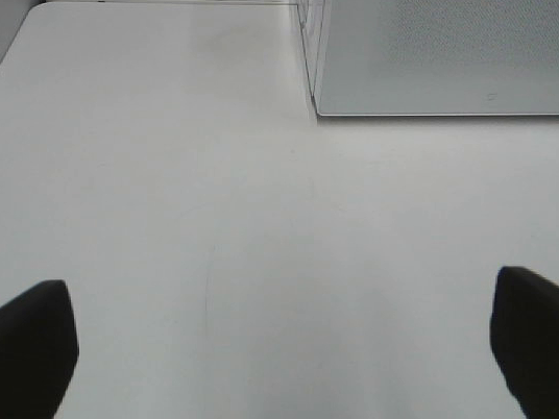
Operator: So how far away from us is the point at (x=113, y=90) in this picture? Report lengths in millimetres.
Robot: 566
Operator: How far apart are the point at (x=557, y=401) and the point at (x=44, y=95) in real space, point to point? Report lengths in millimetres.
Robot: 572
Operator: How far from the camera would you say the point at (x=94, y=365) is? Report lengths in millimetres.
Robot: 374
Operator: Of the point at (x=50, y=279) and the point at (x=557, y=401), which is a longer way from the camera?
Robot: point at (x=50, y=279)
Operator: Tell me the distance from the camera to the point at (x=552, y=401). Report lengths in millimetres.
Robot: 102
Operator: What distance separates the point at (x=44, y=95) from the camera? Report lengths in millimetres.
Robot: 555
